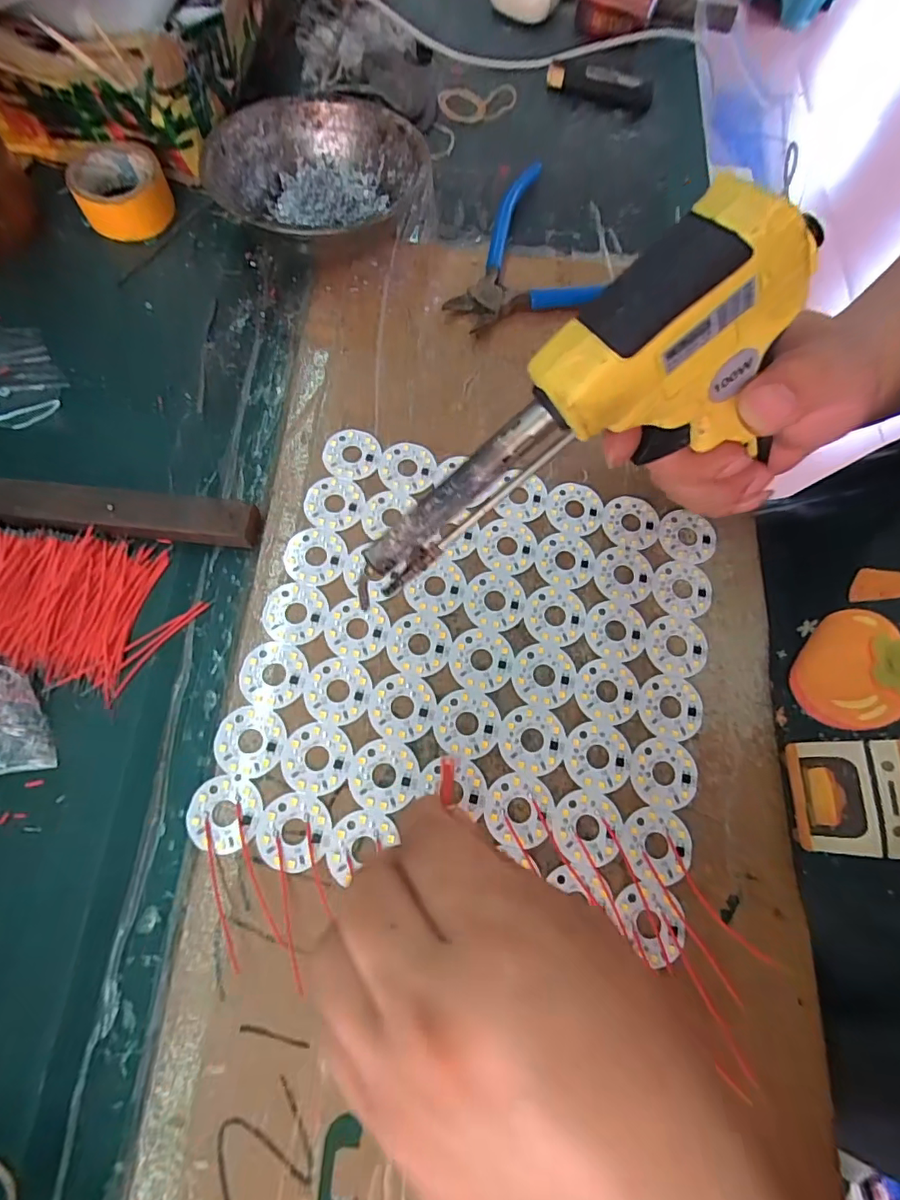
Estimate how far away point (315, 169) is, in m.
0.298
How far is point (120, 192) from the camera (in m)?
0.310
